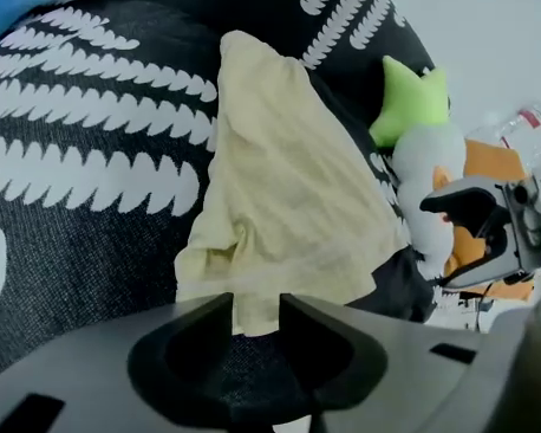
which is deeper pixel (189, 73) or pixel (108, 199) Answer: pixel (189, 73)
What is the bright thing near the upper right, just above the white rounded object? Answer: It is a lime-green, star-shaped object that looks like a soft plush.
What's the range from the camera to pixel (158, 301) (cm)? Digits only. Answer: 9.0
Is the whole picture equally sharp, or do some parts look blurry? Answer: No, the gripper parts closest to the camera look blurry, while the middle of the scene is clearer.
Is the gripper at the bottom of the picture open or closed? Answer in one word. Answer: Open
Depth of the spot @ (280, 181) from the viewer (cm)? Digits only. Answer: 14.7
